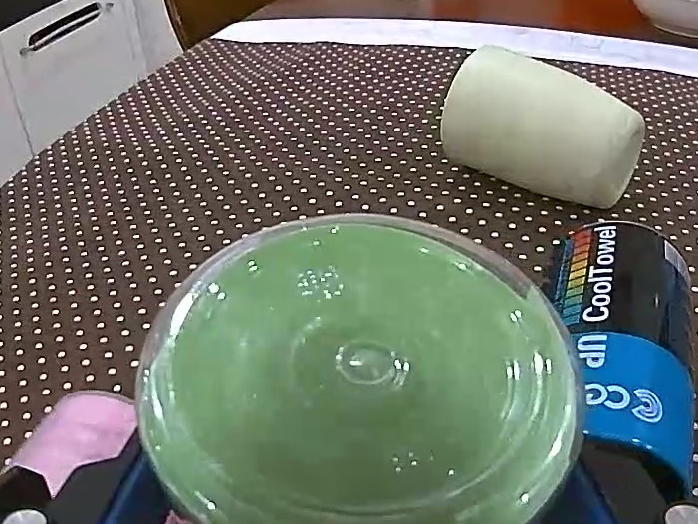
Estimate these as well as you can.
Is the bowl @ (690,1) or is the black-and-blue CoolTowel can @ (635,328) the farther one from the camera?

the bowl

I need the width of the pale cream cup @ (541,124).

0.074 meters

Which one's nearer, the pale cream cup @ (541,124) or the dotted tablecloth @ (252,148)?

the pale cream cup

